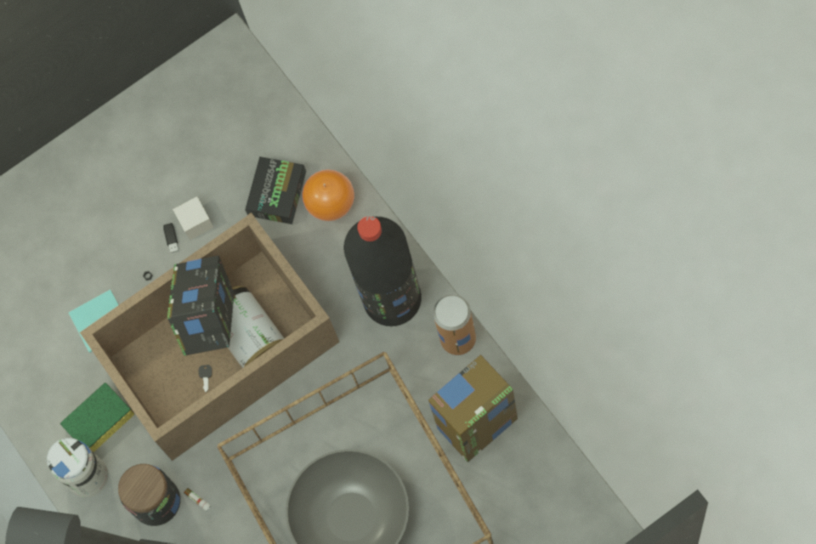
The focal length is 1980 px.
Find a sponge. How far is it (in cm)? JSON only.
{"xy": [98, 417], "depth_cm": 288.0}
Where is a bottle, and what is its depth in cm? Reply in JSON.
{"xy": [382, 270], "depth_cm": 269.1}
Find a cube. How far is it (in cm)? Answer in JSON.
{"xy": [193, 218], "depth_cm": 295.7}
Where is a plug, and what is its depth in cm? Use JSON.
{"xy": [171, 237], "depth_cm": 298.4}
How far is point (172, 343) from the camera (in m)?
2.937
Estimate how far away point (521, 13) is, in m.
3.768
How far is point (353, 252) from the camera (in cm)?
268.7
